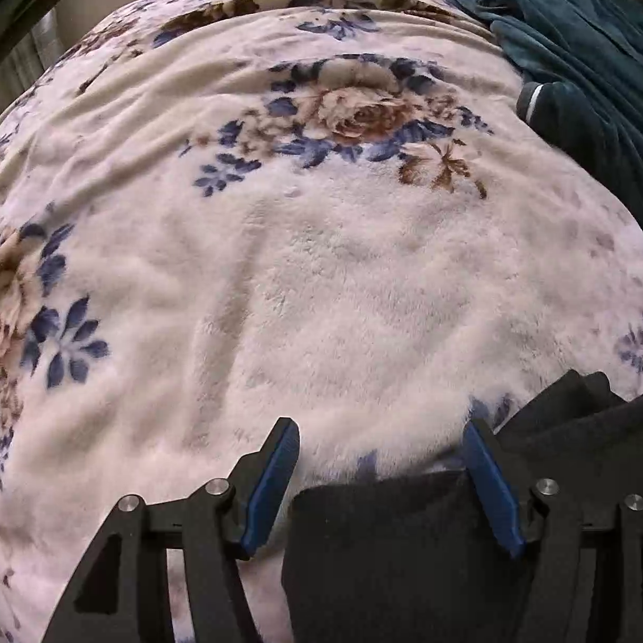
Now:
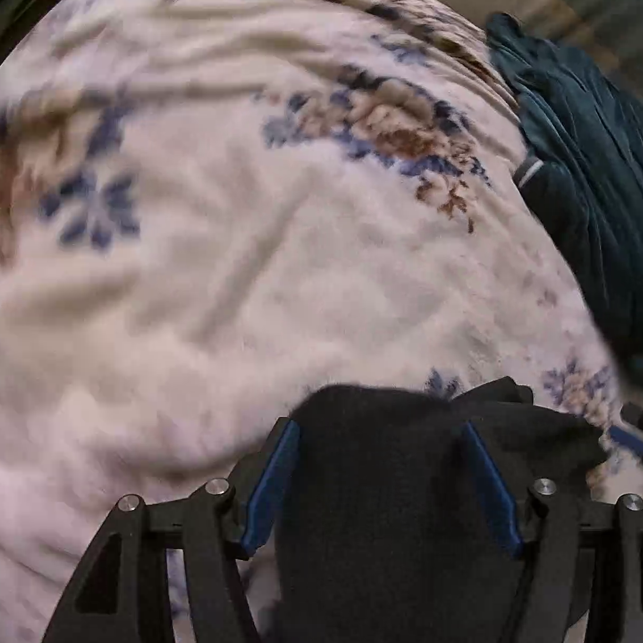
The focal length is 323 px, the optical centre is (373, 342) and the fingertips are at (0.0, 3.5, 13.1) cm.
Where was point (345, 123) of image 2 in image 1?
[294, 129]
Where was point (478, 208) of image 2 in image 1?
[484, 165]
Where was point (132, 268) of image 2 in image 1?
[111, 390]
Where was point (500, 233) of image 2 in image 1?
[521, 184]
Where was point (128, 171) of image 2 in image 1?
[80, 293]
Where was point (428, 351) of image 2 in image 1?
[462, 374]
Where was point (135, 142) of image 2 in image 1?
[78, 259]
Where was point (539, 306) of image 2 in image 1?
[593, 258]
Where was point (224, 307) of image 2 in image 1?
[207, 401]
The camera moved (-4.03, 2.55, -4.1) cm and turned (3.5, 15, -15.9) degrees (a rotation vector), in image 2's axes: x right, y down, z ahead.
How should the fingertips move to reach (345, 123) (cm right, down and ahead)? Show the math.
Match in image 1: (294, 129)
Lens distortion: significant, but it mostly cancels in the depth
With the camera's turn undone = (294, 129) rotated by (-3.5, -15, 15.9) degrees = (267, 116)
Disparity in x = 267 − 345 = -78 px
Pixels from centre = 267 − 373 = -106 px
Depth = (focal length × move right − pixels from centre × move ahead) ÷ disparity = (323 × (-4.03) − (-106) × (-4.1)) ÷ (-78) = (-1301.69 − 434.6) ÷ (-78) = -1736.29 ÷ (-78) = 22.3 cm
Right of the camera ≈ -2.4 cm
Down from the camera ≈ -18.3 cm
From the fingertips = (right, down, depth) − fingertips = (-2.4, -18.3, 22.3) − (0.0, 3.5, 13.1) = (-2.4, -21.8, 9.2) cm
Would closing now pinch that exact spot? no
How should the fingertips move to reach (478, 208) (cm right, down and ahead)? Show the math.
Match in image 1: (484, 165)
Lens distortion: too large to triangulate
Depth by eye ≈ 27.8 cm
Right of the camera ≈ 10.0 cm
Down from the camera ≈ -12.8 cm
From the fingertips = (right, down, depth) − fingertips = (10.0, -12.8, 27.8) − (0.0, 3.5, 13.1) = (10.0, -16.3, 14.7) cm
Would closing now pinch that exact spot? no
